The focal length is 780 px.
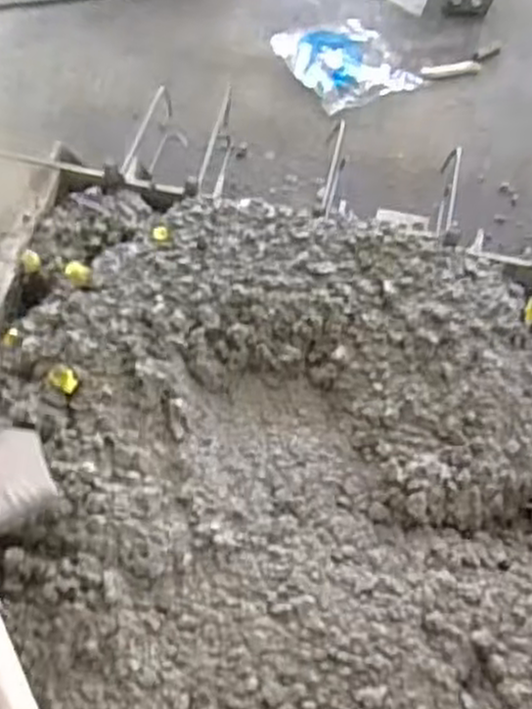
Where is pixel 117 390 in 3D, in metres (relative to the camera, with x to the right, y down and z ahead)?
(-0.194, 0.048, 1.011)

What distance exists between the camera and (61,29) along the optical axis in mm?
1591

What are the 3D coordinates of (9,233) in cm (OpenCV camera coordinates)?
(-38.0, -17.8, 116.3)

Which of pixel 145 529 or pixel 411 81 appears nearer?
pixel 145 529

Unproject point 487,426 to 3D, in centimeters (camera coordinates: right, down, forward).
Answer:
(29.2, 9.7, 102.5)

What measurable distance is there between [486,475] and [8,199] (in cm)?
80.7

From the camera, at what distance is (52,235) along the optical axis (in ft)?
3.803

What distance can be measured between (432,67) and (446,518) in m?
1.020

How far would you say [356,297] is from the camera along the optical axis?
1.095 m

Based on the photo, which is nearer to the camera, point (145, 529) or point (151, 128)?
point (145, 529)

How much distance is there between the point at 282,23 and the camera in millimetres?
1650

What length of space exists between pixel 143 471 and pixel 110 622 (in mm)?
188

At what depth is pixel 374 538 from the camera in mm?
968

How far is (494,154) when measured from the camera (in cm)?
154.3

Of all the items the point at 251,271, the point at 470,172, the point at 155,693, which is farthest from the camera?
the point at 470,172

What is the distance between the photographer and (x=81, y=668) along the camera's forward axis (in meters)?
0.862

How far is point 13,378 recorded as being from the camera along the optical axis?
102.4 centimetres

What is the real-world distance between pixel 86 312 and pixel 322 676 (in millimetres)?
561

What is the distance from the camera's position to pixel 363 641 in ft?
2.928

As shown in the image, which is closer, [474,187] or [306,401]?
[306,401]

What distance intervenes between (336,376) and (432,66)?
0.866 metres

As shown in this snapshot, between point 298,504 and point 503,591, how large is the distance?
27.8cm

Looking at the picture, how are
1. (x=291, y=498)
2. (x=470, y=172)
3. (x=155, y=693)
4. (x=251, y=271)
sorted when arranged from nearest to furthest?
(x=155, y=693) → (x=291, y=498) → (x=251, y=271) → (x=470, y=172)
